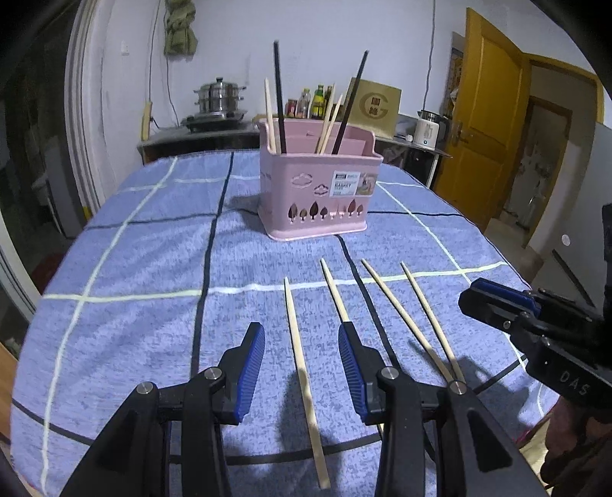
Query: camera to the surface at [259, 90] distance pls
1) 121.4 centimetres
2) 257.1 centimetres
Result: 1
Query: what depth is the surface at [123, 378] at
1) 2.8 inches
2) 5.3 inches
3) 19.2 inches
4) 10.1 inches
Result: 2
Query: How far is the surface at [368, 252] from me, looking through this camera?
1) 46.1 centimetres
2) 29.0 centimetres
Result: 2
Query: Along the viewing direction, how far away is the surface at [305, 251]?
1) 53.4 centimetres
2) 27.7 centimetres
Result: 2
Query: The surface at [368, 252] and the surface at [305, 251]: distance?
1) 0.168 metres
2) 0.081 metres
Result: 2
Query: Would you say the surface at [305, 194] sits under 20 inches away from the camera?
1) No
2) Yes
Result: 2
